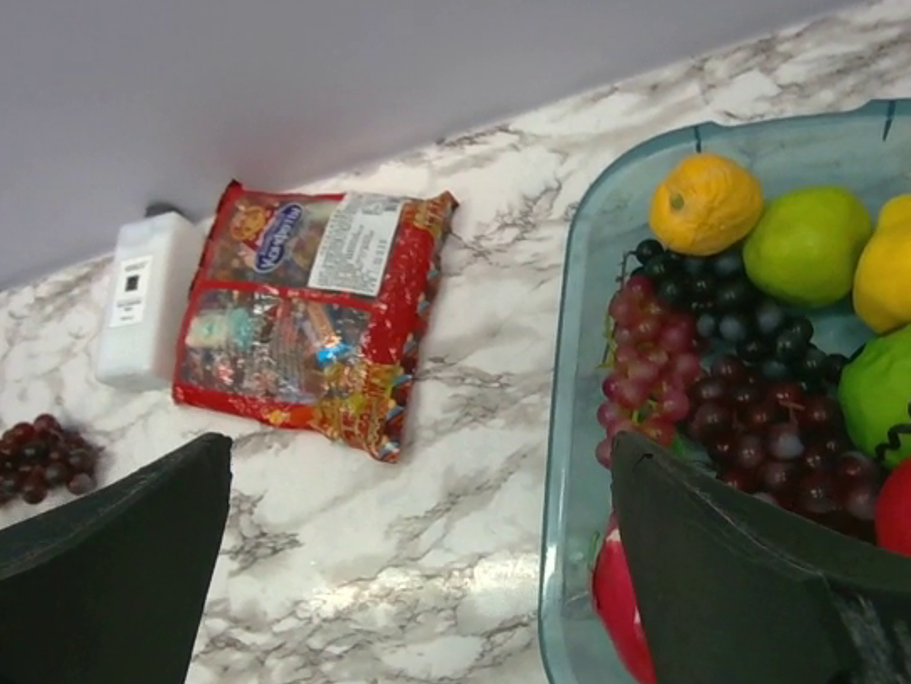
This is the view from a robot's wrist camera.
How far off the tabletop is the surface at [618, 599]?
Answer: around 0.084 m
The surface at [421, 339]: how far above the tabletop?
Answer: around 0.000 m
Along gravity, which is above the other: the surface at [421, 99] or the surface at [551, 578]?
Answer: the surface at [551, 578]
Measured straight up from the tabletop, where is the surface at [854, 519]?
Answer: around 0.054 m
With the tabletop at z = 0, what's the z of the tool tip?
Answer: around 0.317 m
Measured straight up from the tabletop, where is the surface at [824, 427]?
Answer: around 0.051 m
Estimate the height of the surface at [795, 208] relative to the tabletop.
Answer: around 0.068 m
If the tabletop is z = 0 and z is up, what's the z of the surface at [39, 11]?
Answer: around 0.239 m
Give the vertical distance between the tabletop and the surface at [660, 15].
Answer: around 0.048 m
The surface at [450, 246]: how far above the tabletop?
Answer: around 0.000 m
